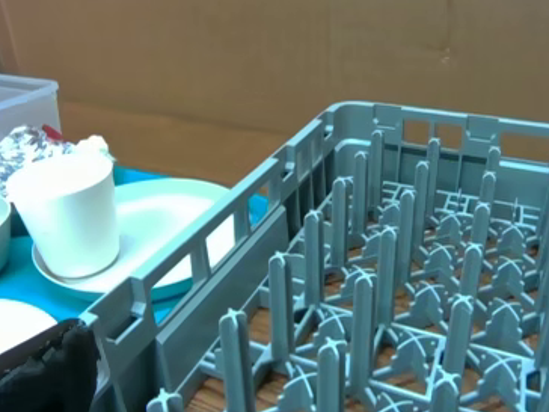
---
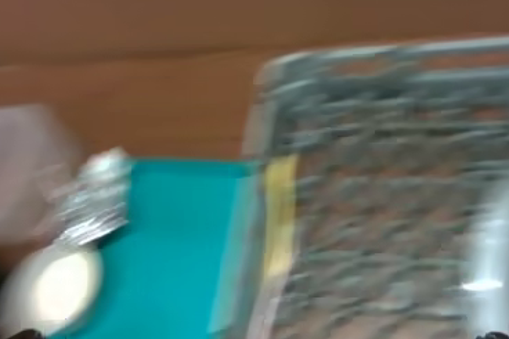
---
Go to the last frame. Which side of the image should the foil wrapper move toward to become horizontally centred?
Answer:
right
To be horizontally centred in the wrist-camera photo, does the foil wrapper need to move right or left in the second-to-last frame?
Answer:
right
